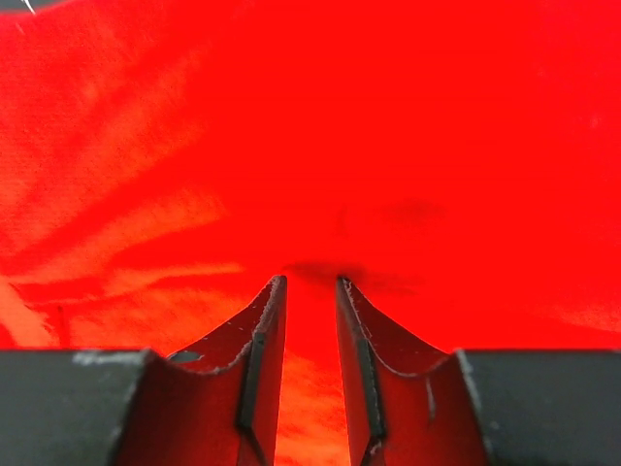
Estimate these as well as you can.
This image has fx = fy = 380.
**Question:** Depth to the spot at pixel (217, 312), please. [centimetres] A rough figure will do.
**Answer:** 16 cm

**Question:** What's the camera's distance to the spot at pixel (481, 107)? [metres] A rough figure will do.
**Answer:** 0.12 m

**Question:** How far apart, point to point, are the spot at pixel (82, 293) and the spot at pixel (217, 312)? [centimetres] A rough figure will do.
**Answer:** 8 cm

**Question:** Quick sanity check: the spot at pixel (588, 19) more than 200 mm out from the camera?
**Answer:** no

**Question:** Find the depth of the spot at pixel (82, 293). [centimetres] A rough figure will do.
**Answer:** 19 cm

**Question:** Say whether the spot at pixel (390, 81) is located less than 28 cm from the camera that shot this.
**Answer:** yes

